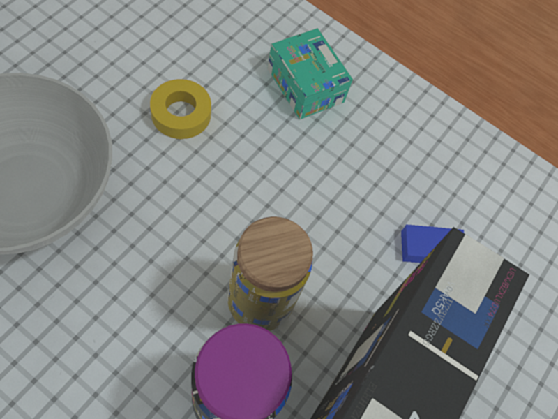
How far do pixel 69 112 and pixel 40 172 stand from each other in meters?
0.065

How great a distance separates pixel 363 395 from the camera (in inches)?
13.51

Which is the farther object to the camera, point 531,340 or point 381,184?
point 381,184

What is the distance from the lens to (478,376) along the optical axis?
356 mm

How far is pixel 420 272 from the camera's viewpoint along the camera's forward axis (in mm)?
416

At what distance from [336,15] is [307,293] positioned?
727mm

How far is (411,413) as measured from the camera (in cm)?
34.2

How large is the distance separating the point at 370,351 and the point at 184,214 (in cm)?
26.0

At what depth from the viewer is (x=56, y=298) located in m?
0.545

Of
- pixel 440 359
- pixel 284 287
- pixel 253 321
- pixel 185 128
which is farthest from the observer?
pixel 185 128

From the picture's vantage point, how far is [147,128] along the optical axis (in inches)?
24.95

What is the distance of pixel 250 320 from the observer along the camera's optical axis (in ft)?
1.713

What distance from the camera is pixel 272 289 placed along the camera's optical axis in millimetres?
449

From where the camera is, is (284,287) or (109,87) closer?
(284,287)

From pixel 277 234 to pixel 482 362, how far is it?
174 mm

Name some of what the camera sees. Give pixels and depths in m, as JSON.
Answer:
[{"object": "jar", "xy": [240, 375], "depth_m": 0.420}, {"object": "box", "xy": [309, 72], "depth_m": 0.637}]

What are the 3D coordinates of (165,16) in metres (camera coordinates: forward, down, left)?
(0.703, -0.224, 0.131)

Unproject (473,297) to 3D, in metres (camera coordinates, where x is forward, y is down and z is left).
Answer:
(0.378, 0.055, -0.121)
